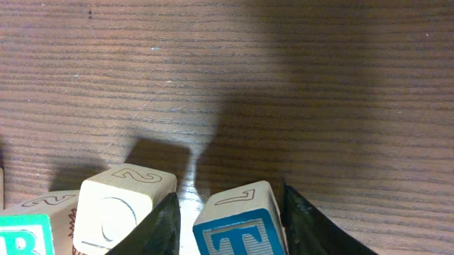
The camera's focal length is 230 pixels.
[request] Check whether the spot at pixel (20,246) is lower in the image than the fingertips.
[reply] Yes.
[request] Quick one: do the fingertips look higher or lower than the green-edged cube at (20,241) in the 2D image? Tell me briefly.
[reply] The fingertips are higher in the 2D image.
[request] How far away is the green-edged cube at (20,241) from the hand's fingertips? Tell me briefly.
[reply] 8.4cm in a straight line.
